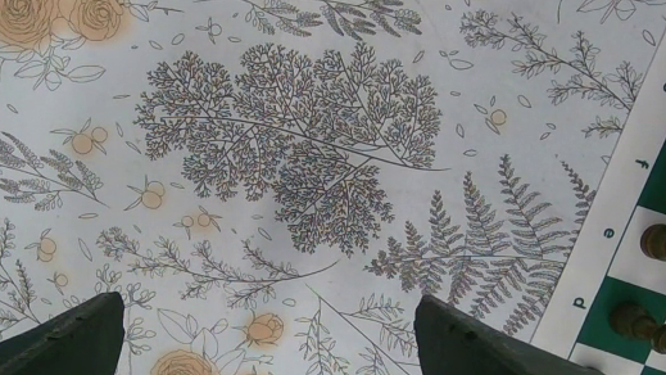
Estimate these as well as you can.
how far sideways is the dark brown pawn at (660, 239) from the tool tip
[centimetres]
It's 18.9 cm to the right.
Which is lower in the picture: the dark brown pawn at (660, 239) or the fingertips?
The fingertips are lower in the picture.
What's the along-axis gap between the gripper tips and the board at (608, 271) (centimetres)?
I'd say 7.0 cm.
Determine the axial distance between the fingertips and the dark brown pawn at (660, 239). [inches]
About 2.9 in, forward only.
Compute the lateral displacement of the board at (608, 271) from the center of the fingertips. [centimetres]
It's 17.2 cm to the right.
